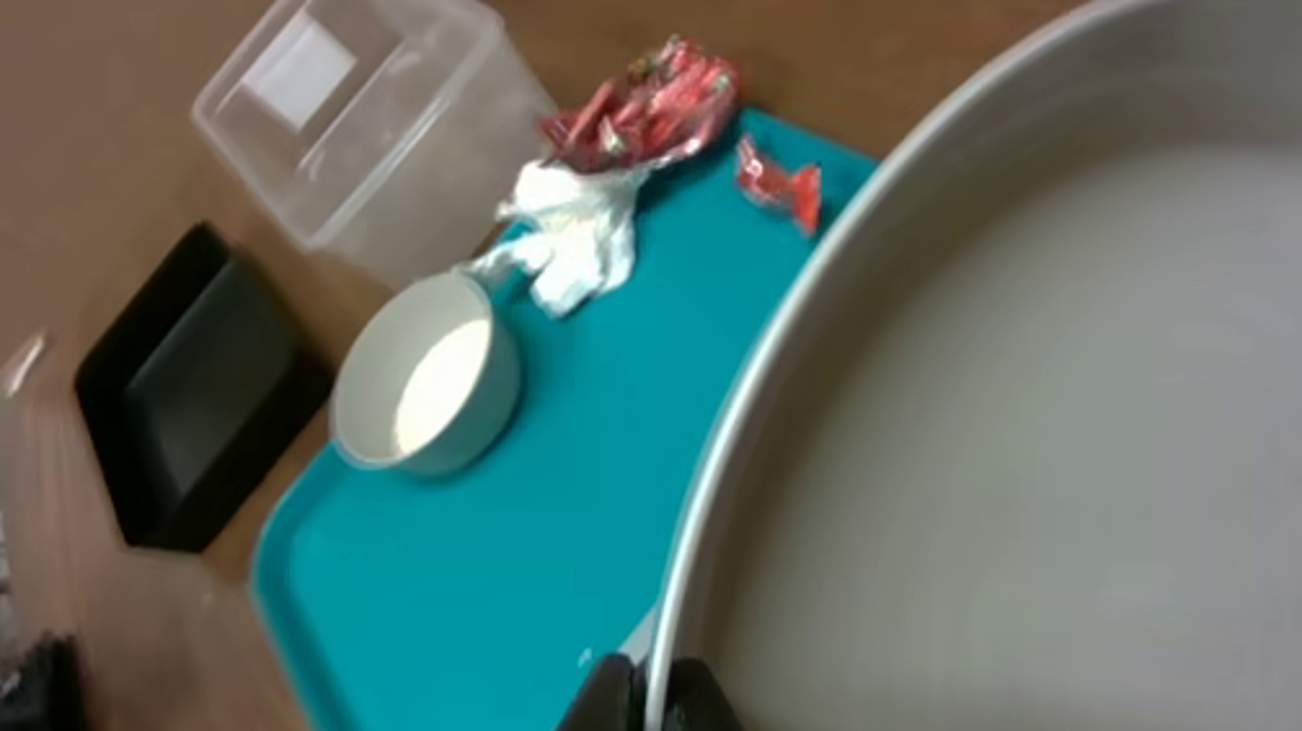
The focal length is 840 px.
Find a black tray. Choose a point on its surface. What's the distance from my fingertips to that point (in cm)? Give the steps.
Where the fingertips would meet: at (646, 702), depth ≈ 9.5 cm
Black tray: at (205, 375), depth ≈ 68.9 cm
Forward = object depth − fingertip depth = 68.9 − 9.5 = 59.4 cm
Right of the fingertips ≈ -36.6 cm
Down from the fingertips ≈ -5.0 cm
Distance = √(forward² + right² + down²) = √(59.4² + (-36.6)² + (-5.0)²) = 69.9 cm
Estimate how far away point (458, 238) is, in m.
0.557
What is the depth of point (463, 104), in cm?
50.1
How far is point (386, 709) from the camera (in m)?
0.440
